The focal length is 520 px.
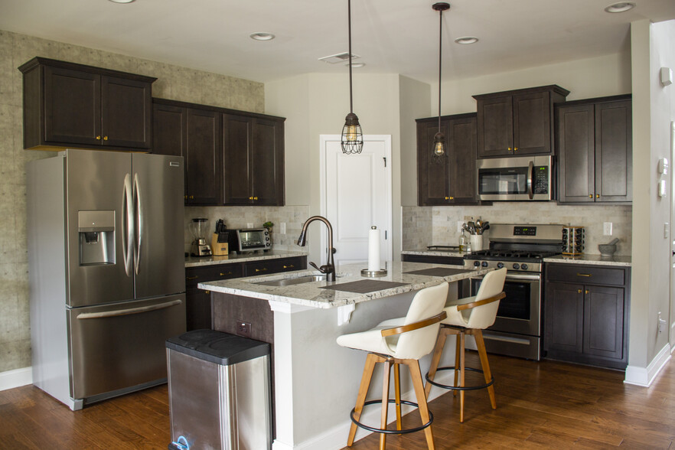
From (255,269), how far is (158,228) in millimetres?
1221

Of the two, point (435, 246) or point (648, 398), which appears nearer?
point (648, 398)

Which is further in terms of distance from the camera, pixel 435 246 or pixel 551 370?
pixel 435 246

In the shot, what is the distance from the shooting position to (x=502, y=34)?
4.30m

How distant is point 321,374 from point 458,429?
3.17 feet

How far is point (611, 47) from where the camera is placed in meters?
4.69

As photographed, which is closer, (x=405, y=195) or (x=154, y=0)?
(x=154, y=0)

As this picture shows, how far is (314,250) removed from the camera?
5.51m

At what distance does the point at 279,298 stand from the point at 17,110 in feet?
9.59

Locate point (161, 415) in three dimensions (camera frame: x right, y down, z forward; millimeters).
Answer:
(-1175, 1272, 3473)

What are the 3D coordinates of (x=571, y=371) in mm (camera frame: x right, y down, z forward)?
(1942, 1218, 4332)

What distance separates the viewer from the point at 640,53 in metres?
4.00

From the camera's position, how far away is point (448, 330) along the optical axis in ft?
10.9

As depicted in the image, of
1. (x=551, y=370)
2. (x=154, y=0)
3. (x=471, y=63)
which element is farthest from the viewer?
(x=471, y=63)

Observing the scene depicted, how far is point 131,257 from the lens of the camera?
3.85 meters

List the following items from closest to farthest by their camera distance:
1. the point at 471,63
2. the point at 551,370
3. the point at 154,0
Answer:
the point at 154,0 < the point at 551,370 < the point at 471,63

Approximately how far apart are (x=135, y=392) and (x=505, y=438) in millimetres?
2672

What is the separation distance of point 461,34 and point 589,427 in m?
3.06

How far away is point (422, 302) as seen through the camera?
8.41 feet

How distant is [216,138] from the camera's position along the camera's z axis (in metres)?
5.04

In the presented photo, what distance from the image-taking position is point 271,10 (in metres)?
3.70

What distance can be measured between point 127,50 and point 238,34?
111cm

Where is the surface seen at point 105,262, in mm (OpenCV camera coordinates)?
(-1685, 269, 3783)
